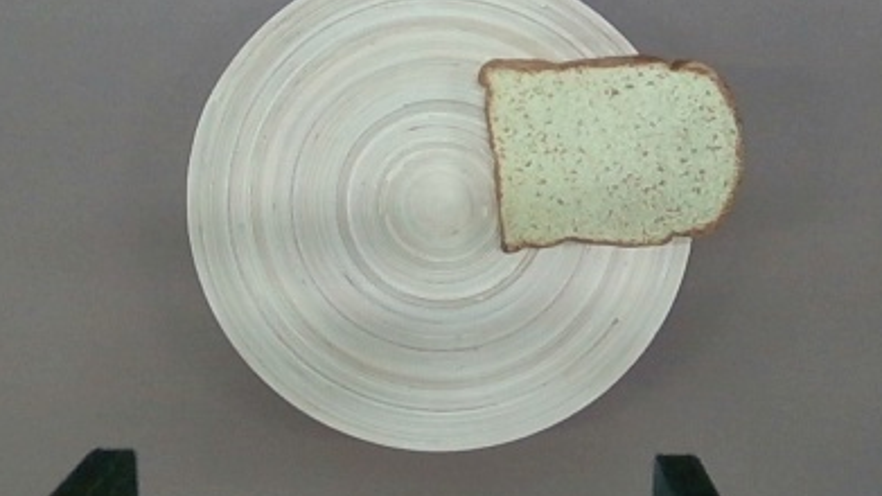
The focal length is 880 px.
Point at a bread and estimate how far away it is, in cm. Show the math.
Position in the image: (612, 156)
Endpoints: (495, 157), (741, 147)
Apparent size = √((741 - 495)² + (157 - 147)²) = 246 px
Real size ≈ 13.8 cm
Depth = focal length · real size / apparent size = 880 · 13.8 / 246 = 49.4 cm
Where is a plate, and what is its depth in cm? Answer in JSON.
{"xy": [359, 224], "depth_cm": 54.3}
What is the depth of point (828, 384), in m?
0.563
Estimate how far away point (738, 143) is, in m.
0.474
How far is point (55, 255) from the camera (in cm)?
55.4
